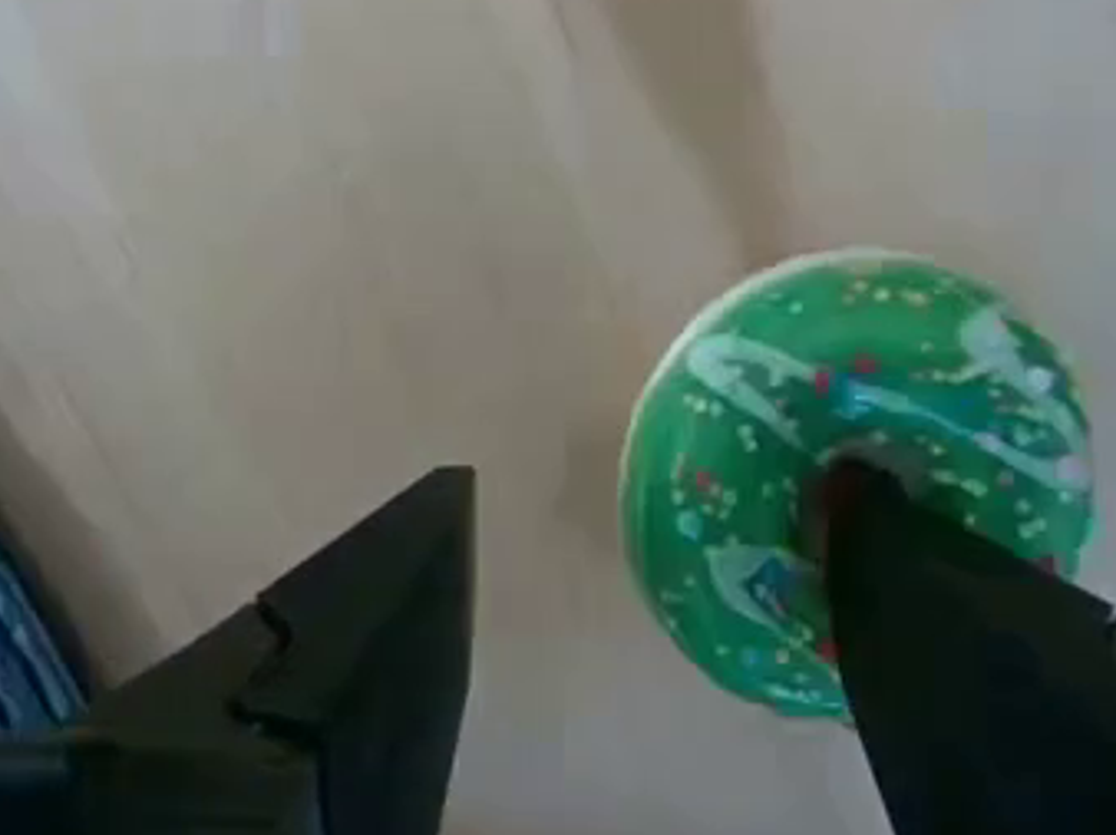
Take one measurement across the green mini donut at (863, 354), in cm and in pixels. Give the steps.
Physical span: about 4.9 cm
Edges: (644, 596), (1045, 340)
Span in pixels = sqrt((1045 - 644)^2 + (596 - 340)^2) = 476 px
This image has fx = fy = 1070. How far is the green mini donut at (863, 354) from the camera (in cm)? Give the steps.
Distance = focal length * physical span / span in pixels = 1070 * 4.9 / 476 = 11.0 cm
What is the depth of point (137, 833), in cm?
3.6
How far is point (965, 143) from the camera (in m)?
0.12
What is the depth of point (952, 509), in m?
0.11
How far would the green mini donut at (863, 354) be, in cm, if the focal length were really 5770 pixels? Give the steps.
Distance = focal length * physical span / span in pixels = 5770 * 4.9 / 476 = 59.4 cm
